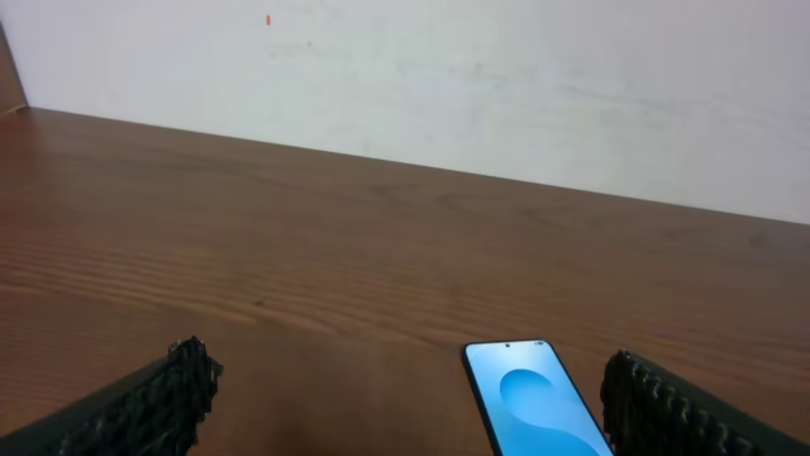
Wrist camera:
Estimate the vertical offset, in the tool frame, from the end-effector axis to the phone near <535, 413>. down by 15.9 centimetres
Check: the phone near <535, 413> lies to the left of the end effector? no
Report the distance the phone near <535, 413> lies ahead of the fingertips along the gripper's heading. 12.1 centimetres
